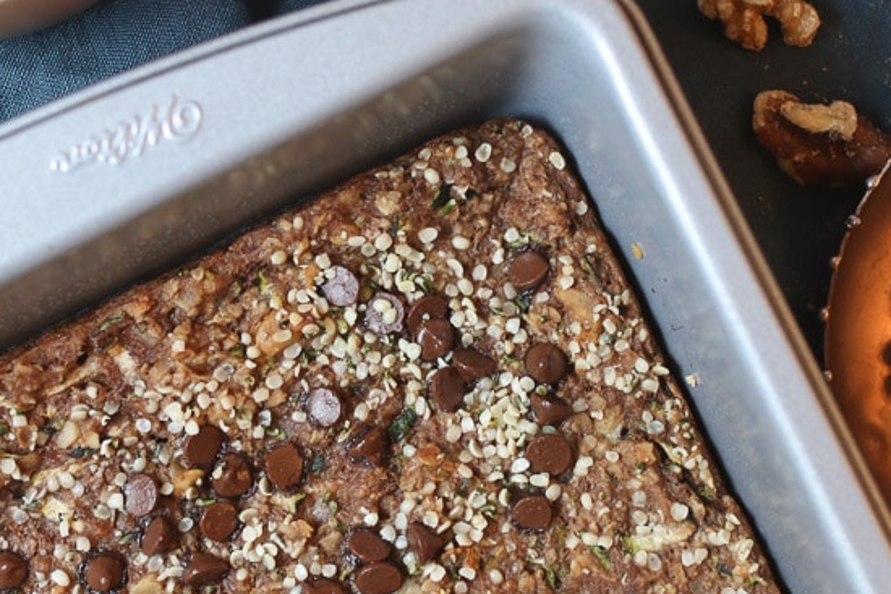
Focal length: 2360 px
Work out how far the walnut piece at (820, 140) is from the surface at (438, 280). Round it. -> Roughly 4in.
between the walnut piece at (820, 140) and the surface at (52, 261) which is further from camera -> The walnut piece at (820, 140).
What depth does the camera see the surface at (438, 280) at? Round it. -> Roughly 16in.
What's the depth of the surface at (477, 410) in this frame? Round it. -> Roughly 16in.
